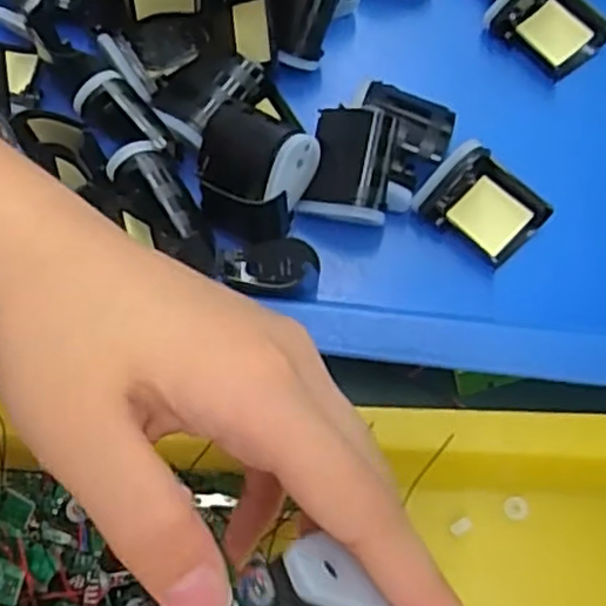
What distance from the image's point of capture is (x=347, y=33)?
0.338 metres

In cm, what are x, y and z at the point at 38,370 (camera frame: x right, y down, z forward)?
(-5.7, 1.4, 15.8)

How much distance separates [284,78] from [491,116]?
8.9 centimetres

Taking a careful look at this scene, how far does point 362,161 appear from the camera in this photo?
28.1 centimetres

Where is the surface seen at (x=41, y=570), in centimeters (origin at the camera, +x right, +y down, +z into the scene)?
(-8.6, 8.7, 24.6)

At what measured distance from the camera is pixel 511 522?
271 mm

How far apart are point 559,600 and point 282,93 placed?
0.218m

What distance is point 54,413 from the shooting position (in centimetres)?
15.5

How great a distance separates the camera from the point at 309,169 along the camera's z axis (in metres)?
0.285

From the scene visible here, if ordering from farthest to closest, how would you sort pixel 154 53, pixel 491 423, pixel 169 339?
pixel 154 53 → pixel 491 423 → pixel 169 339

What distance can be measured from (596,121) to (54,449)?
26.1 cm

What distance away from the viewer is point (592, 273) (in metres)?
0.300

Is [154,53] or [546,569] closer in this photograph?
[546,569]

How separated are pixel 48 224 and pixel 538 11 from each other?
0.791 ft

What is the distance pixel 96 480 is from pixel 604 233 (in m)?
0.230

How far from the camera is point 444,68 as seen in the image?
1.082 feet

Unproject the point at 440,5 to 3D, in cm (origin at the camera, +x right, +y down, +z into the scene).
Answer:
(6.2, -13.5, 33.7)

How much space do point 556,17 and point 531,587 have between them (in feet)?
0.755

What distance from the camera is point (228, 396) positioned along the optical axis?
161 millimetres

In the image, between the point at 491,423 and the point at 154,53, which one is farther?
the point at 154,53

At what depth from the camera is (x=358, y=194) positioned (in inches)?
10.98

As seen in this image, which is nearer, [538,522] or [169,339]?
[169,339]

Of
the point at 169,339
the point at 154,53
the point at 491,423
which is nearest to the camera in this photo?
the point at 169,339
